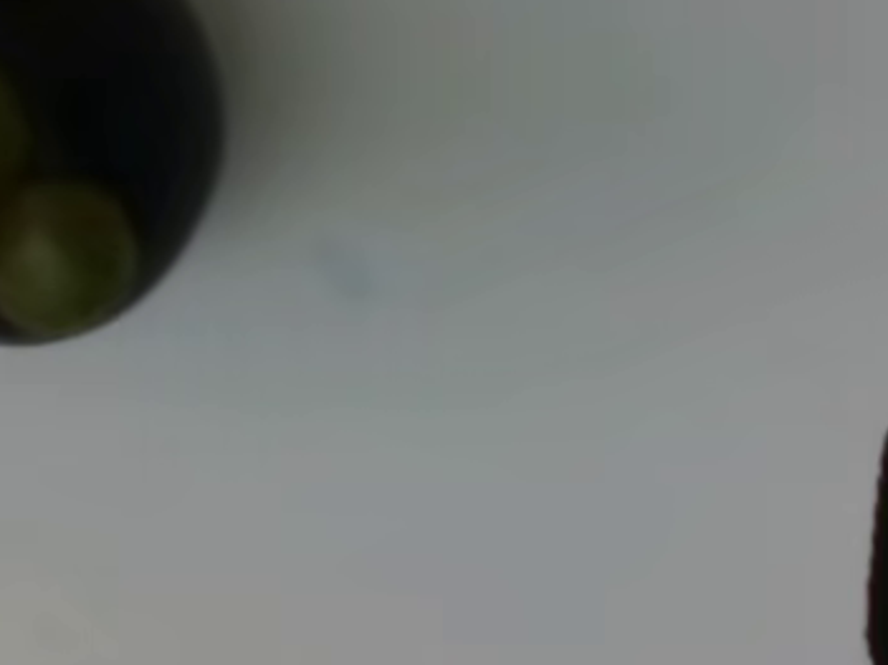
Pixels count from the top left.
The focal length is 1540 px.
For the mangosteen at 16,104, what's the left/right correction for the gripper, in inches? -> left by 1.4
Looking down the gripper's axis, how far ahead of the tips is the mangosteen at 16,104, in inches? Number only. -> 3.4
